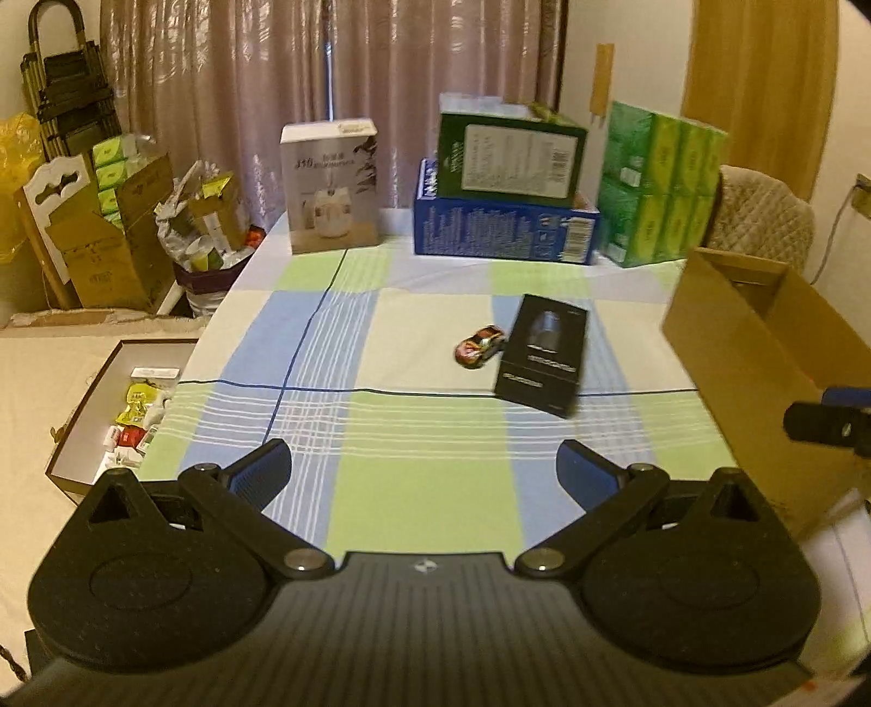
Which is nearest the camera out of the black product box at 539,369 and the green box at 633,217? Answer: black product box
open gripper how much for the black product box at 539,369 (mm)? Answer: 75
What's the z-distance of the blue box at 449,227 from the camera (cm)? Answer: 56.9
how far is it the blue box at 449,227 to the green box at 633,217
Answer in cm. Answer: 29.3
